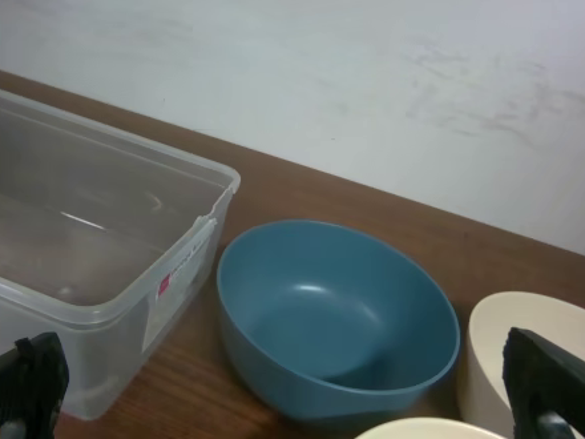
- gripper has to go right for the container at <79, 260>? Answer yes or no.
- no
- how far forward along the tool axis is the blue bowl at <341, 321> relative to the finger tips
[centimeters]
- approx. 21 centimeters
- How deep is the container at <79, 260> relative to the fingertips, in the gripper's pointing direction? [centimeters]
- approx. 23 centimeters
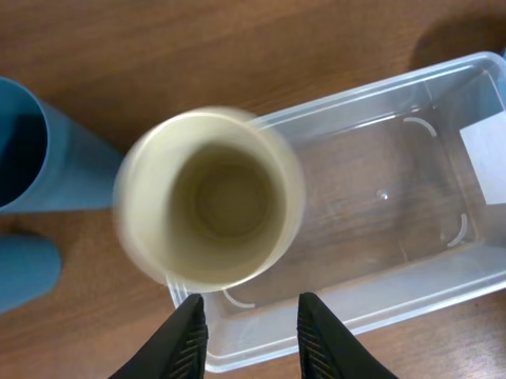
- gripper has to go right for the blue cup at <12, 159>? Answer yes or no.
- no
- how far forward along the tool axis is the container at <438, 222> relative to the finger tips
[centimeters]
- approx. 24 centimeters
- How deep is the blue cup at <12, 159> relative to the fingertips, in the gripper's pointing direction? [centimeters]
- approx. 20 centimeters
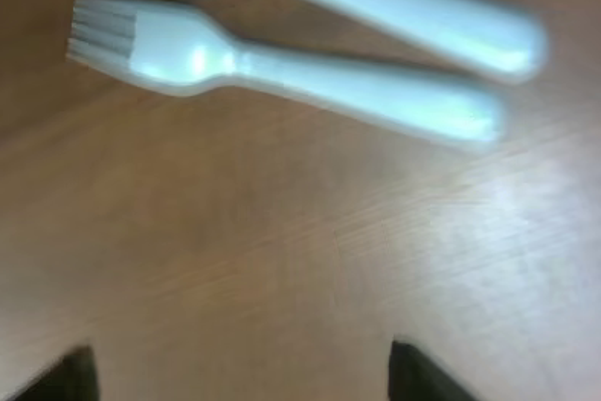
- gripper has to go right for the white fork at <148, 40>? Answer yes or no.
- no
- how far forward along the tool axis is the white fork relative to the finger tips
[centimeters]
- approx. 10 centimeters
